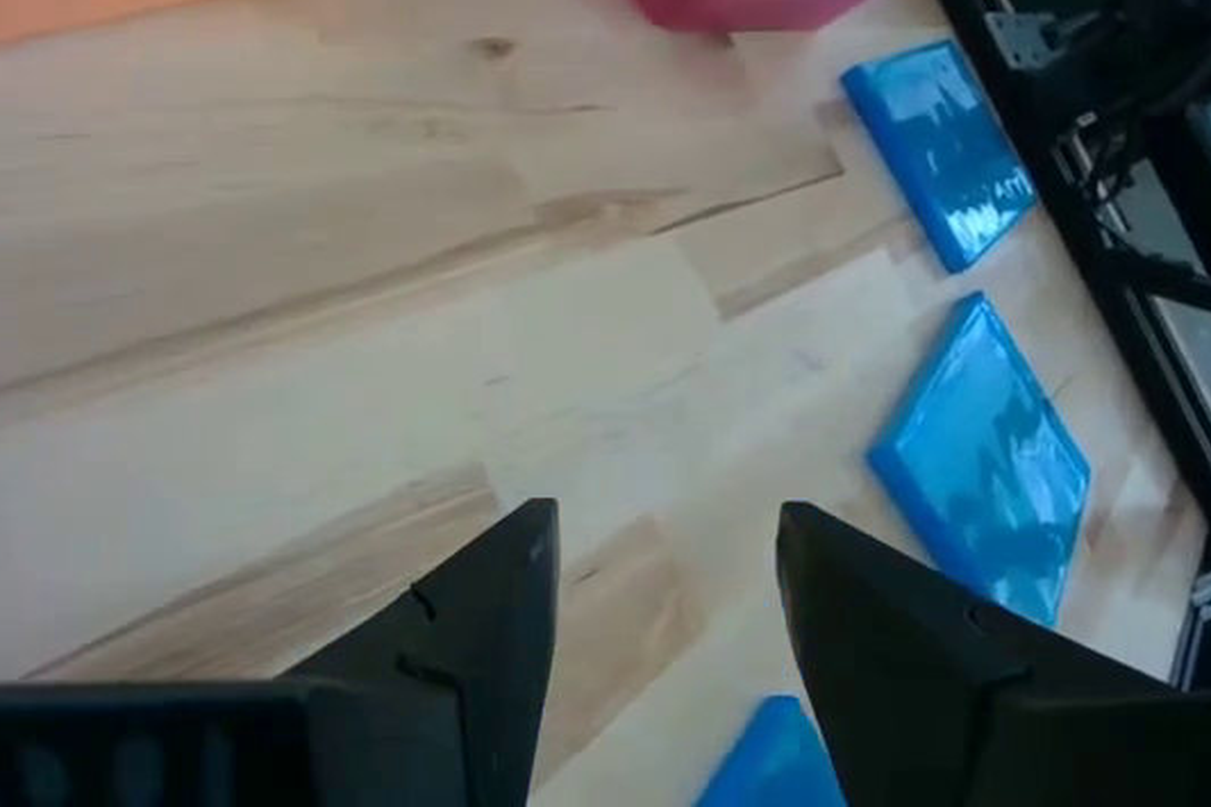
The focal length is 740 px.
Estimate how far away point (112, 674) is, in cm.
16.5
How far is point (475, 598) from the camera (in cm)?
7.3
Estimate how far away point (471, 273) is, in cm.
25.4
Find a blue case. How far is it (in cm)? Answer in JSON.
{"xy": [921, 103], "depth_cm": 49.6}
